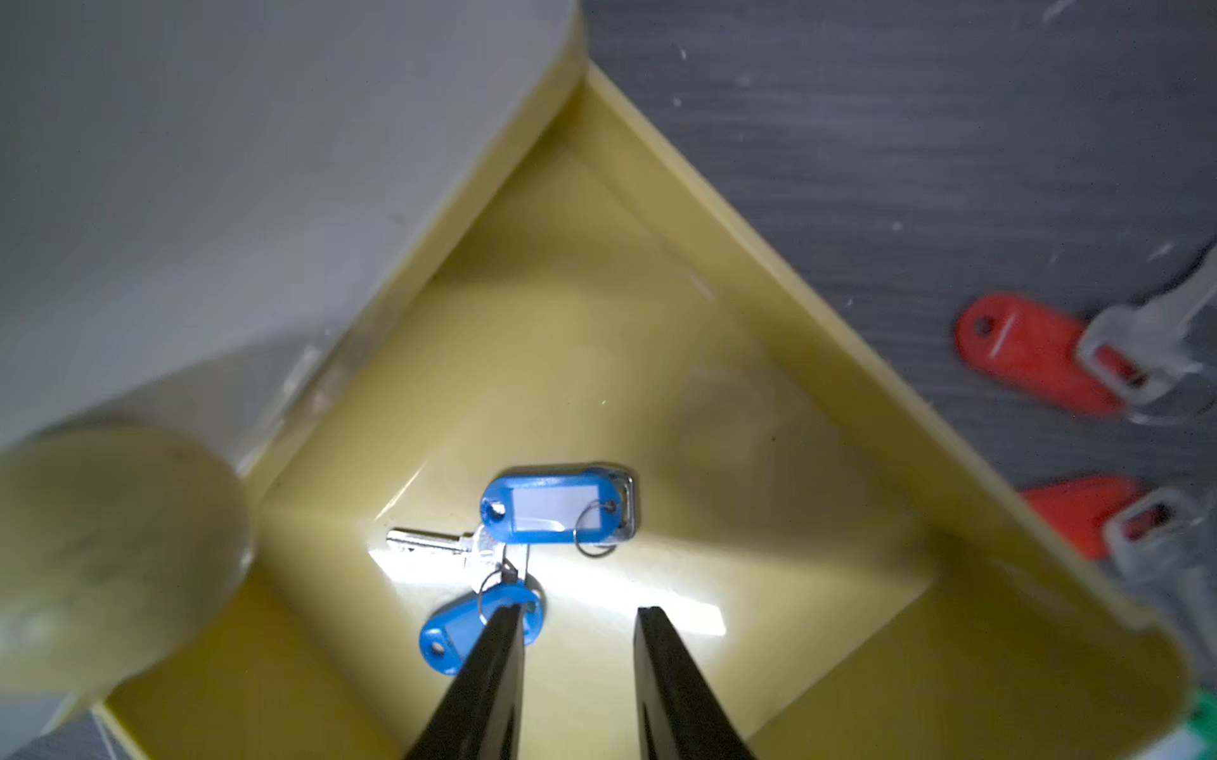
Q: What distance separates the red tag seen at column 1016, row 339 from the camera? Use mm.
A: 124 mm
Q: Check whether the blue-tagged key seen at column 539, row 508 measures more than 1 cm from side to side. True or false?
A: true
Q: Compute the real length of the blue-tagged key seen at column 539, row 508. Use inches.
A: 2.1 in
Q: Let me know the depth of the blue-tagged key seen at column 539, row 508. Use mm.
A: 145 mm
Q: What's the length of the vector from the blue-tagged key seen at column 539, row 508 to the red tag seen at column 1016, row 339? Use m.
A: 0.153 m
